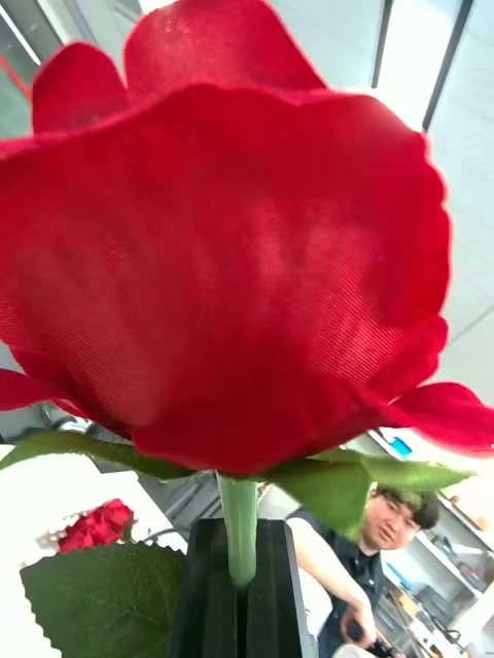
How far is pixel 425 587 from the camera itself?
435.1 centimetres

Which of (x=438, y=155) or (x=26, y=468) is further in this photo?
(x=438, y=155)

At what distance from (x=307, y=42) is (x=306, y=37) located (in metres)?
0.030

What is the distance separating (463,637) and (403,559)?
0.827m

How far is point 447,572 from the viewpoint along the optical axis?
4.354 metres

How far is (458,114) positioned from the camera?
6.544 ft

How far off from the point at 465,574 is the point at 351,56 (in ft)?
16.099

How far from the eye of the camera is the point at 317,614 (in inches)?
12.27

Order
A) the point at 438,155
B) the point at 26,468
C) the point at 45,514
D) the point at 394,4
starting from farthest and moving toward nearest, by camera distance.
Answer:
the point at 438,155, the point at 394,4, the point at 26,468, the point at 45,514

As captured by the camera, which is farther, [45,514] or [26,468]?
[26,468]

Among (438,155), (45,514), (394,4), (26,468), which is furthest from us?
(438,155)

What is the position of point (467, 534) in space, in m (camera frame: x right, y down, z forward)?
(2.459, 2.265, 4.402)

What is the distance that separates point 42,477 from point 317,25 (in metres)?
2.568

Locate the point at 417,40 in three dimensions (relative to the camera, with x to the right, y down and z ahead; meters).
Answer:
(0.805, -1.351, 1.862)

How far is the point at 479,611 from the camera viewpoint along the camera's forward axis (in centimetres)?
399.6

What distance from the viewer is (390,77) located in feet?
6.925

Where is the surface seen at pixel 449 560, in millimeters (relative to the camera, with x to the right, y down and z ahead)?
(2214, 2515, 4322)

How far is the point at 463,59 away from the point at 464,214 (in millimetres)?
905

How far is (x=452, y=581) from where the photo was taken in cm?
429.3

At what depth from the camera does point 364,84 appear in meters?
2.278

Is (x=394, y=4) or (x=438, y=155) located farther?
(x=438, y=155)

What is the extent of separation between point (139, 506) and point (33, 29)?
615.5cm

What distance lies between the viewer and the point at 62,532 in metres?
0.644
